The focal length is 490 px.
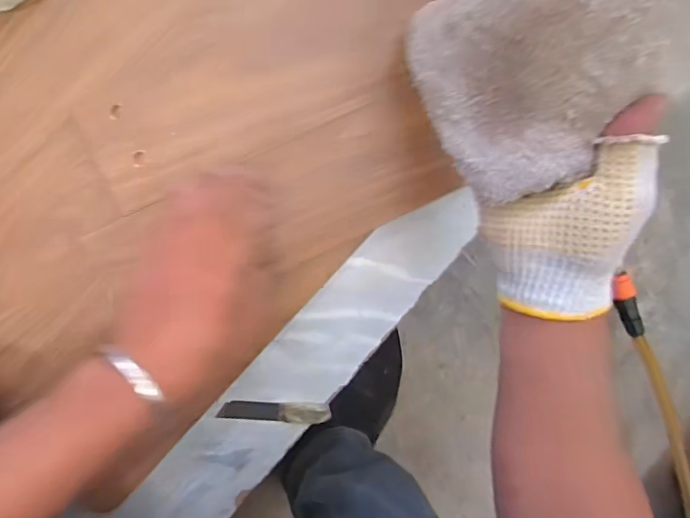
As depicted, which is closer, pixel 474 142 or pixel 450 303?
pixel 474 142

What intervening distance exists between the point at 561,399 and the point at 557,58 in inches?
8.59

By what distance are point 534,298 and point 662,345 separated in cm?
46.2

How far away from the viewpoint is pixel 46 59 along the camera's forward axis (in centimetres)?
35.7

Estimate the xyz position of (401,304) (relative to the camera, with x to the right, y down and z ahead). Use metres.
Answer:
(0.051, 0.041, 0.493)

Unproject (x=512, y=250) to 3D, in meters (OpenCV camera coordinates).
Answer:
(0.108, -0.008, 0.340)

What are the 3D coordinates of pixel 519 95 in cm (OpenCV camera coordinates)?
(11.0, -10.6, 31.8)

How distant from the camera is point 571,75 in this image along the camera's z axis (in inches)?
11.60

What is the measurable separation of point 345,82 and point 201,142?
0.13m

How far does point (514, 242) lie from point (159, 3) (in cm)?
33.0

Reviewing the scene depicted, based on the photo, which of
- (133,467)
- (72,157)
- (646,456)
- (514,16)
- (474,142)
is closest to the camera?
(514,16)

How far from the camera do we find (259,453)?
1.621 ft

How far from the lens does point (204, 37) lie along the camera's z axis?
0.38 meters

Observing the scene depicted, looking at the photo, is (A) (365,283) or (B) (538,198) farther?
(A) (365,283)

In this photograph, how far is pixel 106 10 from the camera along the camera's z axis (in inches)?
14.16

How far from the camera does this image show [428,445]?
2.161 ft

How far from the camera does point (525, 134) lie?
317 mm

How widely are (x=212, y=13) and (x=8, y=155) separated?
209mm

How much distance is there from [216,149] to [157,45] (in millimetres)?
101

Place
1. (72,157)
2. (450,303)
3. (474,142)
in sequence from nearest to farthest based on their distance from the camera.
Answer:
1. (474,142)
2. (72,157)
3. (450,303)

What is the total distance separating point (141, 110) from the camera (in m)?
0.38

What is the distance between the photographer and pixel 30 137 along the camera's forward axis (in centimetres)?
37.1

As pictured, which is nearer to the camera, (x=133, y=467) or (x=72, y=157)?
(x=72, y=157)
